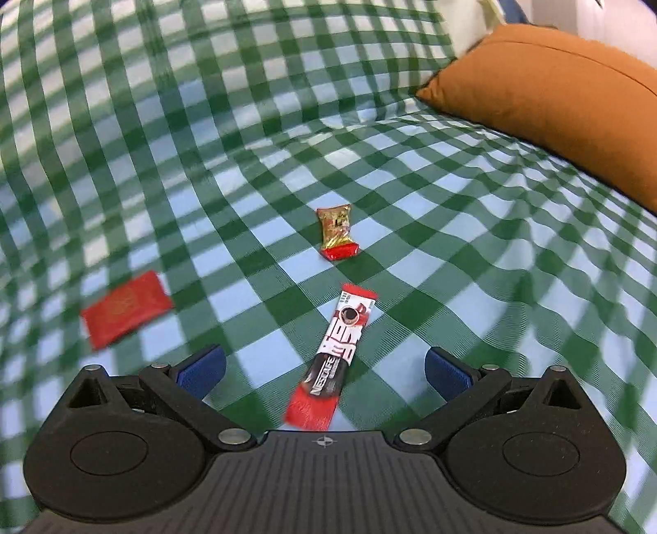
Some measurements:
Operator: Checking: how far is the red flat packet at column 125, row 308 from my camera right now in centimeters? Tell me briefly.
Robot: About 21.1 cm.
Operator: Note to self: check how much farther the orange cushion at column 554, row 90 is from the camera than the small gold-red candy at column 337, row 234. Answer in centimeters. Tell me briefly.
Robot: 7.0 cm farther.
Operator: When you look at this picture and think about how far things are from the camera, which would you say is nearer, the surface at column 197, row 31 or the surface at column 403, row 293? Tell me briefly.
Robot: The surface at column 403, row 293 is nearer the lens.
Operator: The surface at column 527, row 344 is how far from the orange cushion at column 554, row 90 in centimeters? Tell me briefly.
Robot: Estimated: 44.5 cm.
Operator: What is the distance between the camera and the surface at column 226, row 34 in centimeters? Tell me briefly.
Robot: Estimated at 30.7 cm.
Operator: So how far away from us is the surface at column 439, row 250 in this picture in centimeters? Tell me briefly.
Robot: Around 21.4 cm.
